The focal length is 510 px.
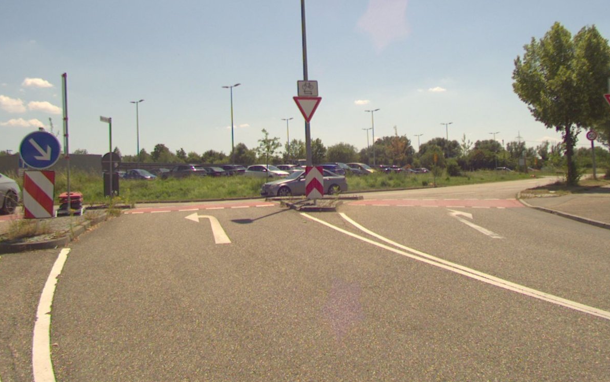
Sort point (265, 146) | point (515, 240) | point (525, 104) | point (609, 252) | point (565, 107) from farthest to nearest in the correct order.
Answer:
point (265, 146) → point (525, 104) → point (565, 107) → point (515, 240) → point (609, 252)

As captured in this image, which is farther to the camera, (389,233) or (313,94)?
(313,94)

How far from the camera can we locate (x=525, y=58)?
2449 centimetres

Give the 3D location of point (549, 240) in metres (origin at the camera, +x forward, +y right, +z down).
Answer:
(10.88, 5.11, 0.99)

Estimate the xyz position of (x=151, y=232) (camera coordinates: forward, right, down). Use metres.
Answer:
(11.62, -3.42, 0.89)

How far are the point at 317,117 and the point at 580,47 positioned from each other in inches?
654

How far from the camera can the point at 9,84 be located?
7905mm

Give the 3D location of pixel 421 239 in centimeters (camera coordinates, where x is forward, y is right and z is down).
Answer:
(1040, 232, 93)

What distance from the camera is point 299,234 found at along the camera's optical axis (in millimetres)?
10662

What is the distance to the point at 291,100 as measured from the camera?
1393 centimetres

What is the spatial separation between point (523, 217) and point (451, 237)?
681cm

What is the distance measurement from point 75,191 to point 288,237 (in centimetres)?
2650

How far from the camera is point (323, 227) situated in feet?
38.3

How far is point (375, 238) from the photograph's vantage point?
10.3 meters

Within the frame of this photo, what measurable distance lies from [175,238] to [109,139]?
7.26 metres

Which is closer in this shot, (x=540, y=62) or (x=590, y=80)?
(x=590, y=80)

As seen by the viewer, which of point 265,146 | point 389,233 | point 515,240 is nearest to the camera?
point 515,240

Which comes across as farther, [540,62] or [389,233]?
[540,62]

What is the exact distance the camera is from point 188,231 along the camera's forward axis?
1153cm

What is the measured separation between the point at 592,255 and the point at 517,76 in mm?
16553

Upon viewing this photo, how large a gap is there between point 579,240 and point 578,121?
1276 cm

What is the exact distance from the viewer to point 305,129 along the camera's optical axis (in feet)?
46.2

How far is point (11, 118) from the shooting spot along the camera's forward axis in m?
8.15
